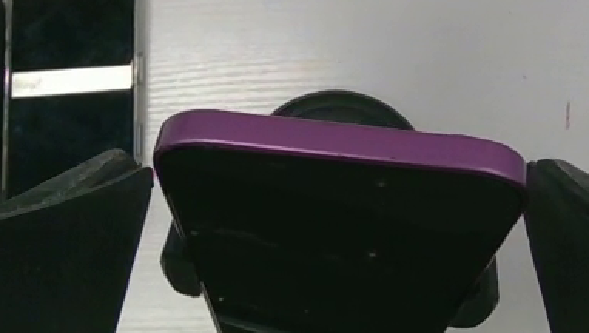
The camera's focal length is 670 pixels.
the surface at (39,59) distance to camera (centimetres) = 38.5
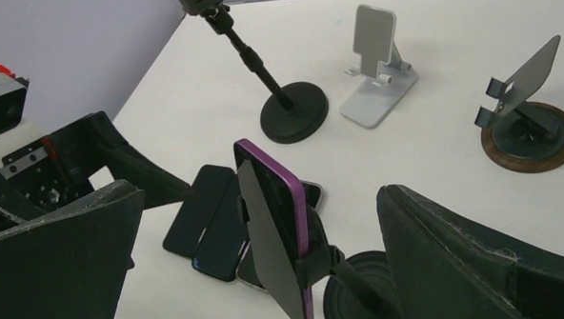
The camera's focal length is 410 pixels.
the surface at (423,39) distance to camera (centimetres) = 61.5
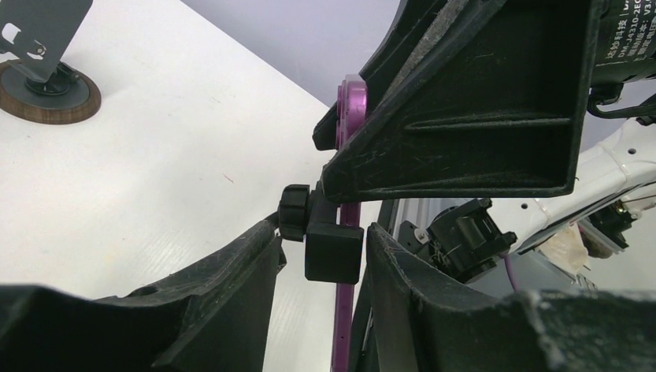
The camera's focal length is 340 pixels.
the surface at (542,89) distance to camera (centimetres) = 10.6
